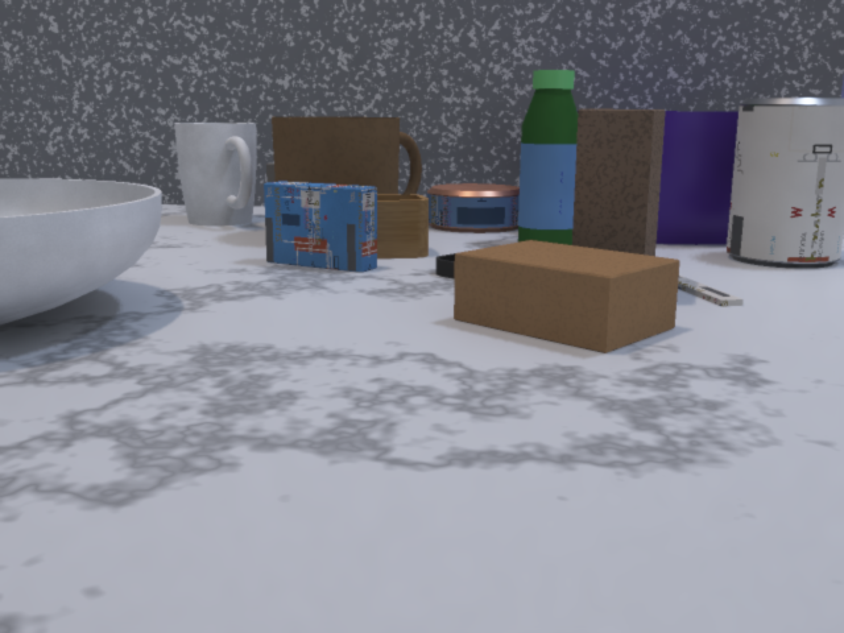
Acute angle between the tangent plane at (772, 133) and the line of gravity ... 0 deg
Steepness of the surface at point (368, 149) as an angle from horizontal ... 89 deg
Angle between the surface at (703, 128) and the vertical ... 1 deg
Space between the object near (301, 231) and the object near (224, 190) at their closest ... 14.1 cm
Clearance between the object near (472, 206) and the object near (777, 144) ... 18.4 cm
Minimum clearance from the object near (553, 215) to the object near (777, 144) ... 10.9 cm
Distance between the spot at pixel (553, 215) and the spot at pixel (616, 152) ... 19.1 cm
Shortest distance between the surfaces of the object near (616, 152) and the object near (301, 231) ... 13.6 cm
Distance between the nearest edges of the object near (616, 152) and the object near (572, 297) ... 1.9 cm
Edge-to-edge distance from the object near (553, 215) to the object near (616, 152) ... 12.1 cm
